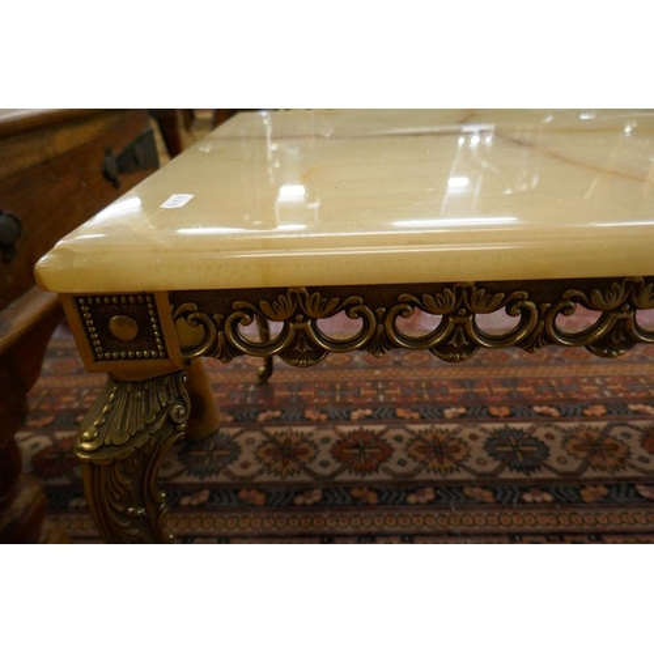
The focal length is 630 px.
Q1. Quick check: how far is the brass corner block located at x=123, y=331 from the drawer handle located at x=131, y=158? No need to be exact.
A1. roughly 14 in

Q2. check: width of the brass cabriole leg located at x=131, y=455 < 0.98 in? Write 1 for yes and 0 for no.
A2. 0

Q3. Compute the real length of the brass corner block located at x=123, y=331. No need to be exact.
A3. roughly 3 in

